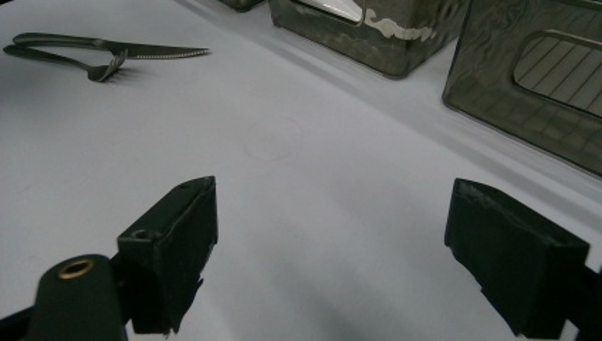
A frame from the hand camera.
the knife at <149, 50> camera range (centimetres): 29
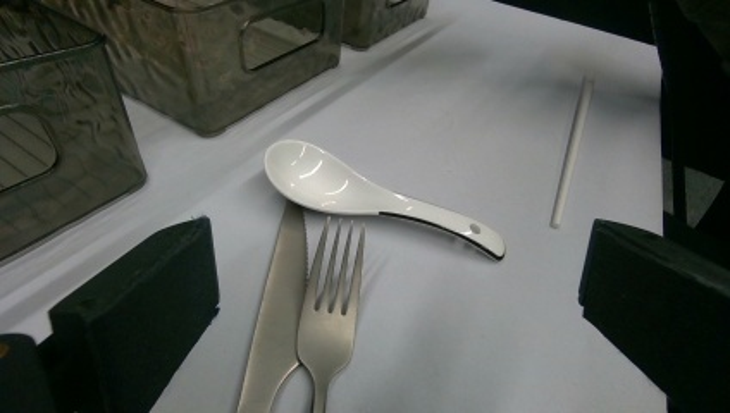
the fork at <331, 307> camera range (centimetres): 17
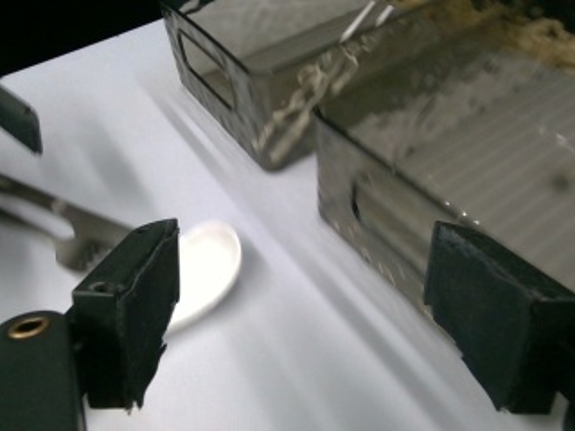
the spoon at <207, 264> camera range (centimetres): 21
